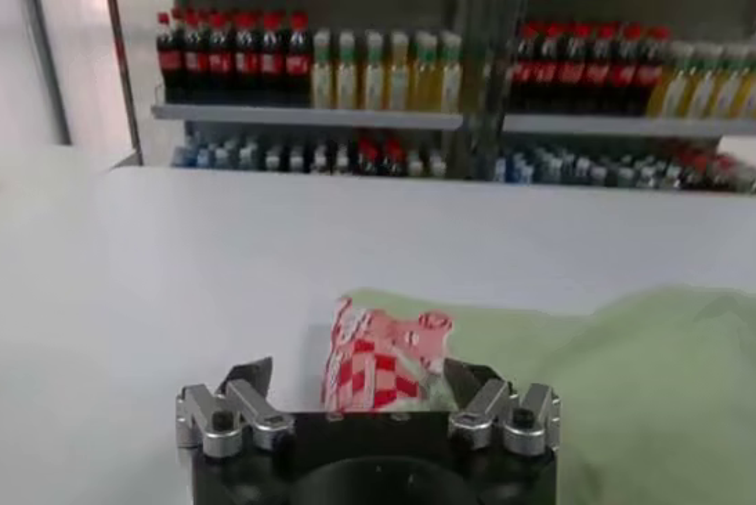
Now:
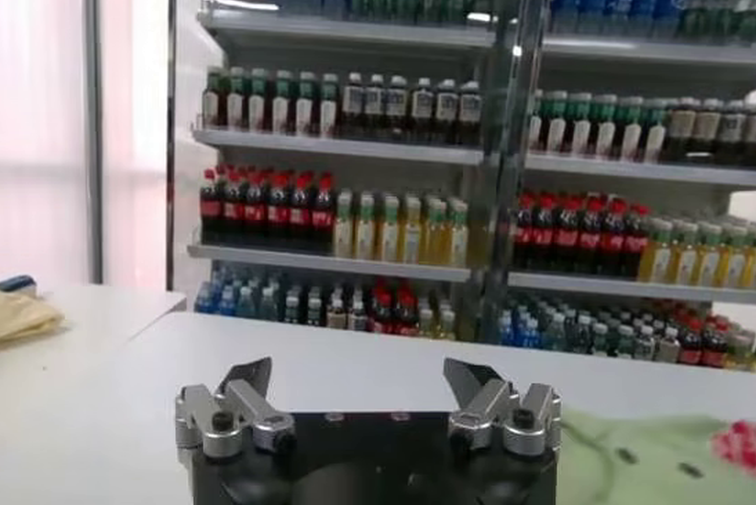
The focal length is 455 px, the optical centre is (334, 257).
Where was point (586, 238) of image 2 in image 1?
[593, 71]
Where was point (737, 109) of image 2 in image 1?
out of view
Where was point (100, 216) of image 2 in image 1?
[56, 83]
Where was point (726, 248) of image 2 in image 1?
[749, 73]
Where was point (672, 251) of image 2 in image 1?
[688, 81]
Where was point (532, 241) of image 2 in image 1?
[533, 78]
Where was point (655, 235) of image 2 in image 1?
[672, 63]
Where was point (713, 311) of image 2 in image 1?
[720, 149]
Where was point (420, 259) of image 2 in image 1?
[408, 106]
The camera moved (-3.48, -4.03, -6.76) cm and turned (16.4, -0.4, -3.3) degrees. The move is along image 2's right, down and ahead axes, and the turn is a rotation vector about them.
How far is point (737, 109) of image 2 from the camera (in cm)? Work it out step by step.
Same point in image 1: out of view, so can't triangulate
Estimated depth ≈ 133.3 cm
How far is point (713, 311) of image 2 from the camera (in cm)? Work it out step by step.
Same point in image 1: (720, 149)
Lens distortion: small
Corrected for the turn = (720, 149) rotated by (-16.4, 0.4, 3.3) degrees = (720, 303)
Disparity in y = 303 - 311 = -8 px, too small to triangulate
Estimated depth ≈ 168.6 cm
